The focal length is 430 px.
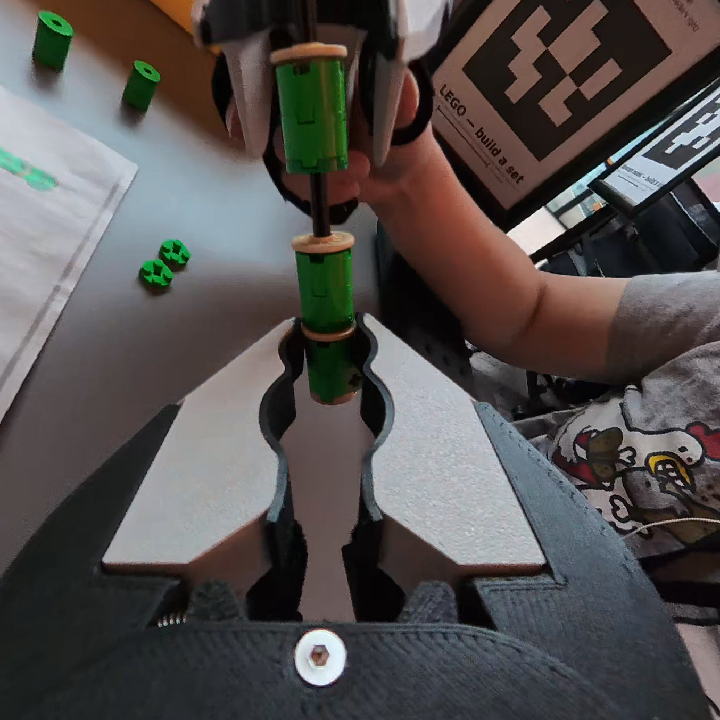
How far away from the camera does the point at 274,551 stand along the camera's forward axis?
7.3 cm

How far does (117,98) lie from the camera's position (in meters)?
0.261

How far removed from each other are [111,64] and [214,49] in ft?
0.401

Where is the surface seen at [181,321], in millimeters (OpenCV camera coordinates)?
(-94, -20, 218)

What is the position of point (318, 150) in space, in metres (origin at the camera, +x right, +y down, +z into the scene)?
(-0.010, -0.049, 0.101)

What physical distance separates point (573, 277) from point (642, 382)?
0.112 meters

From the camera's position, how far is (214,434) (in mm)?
85

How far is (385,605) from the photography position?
219mm

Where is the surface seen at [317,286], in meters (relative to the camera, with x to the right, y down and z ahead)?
(-0.012, -0.020, 0.118)

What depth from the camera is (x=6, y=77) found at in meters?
0.212

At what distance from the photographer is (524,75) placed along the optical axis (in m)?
0.516

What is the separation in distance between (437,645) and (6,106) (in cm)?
29.1

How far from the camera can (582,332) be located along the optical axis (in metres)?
0.401

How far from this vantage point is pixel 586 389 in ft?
4.334

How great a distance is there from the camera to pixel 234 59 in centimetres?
13.8

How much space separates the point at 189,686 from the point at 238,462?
0.037 metres
